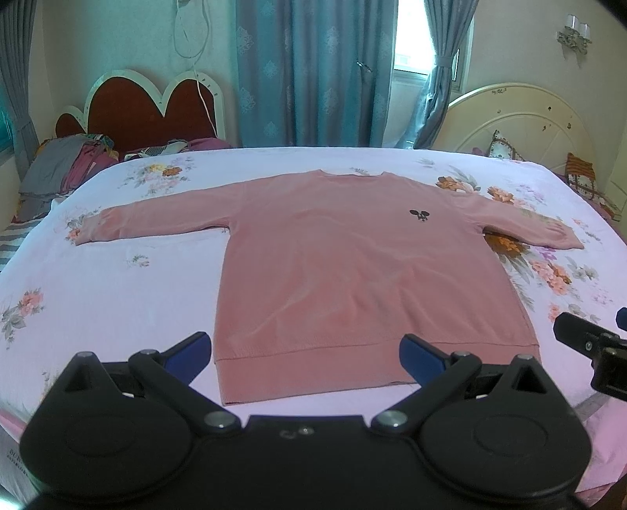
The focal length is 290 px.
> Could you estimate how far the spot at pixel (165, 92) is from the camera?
136.6 centimetres
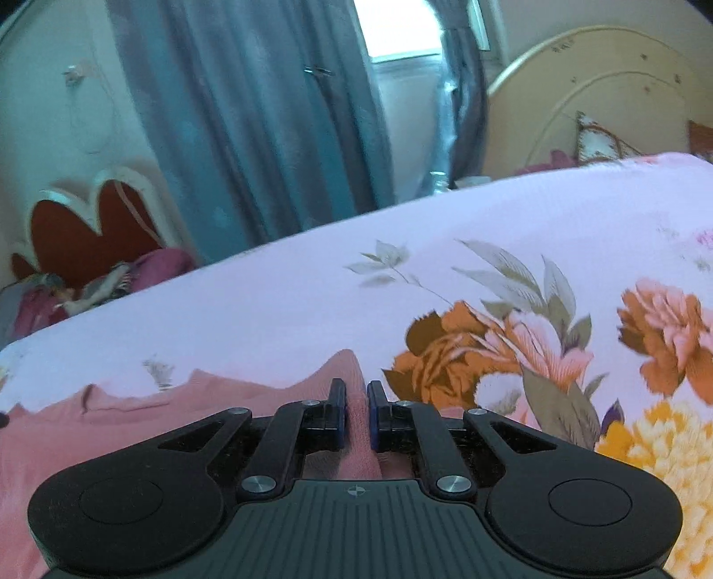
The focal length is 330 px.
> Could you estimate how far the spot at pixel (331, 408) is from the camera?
10.1 centimetres
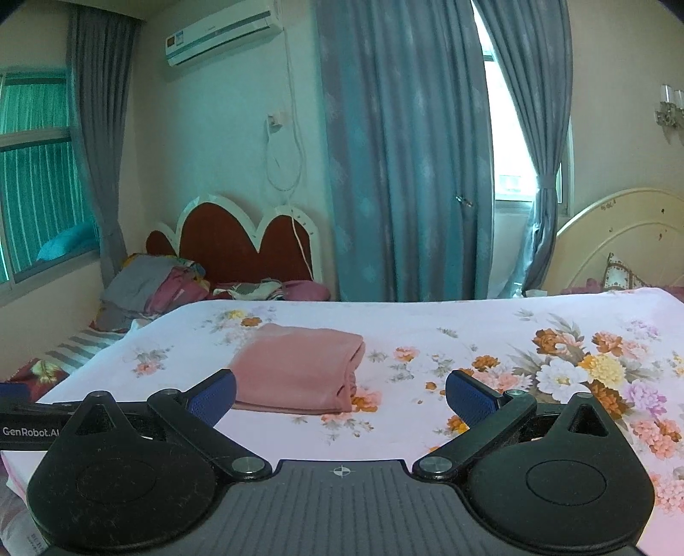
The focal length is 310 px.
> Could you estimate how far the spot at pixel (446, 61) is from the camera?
123.2 centimetres
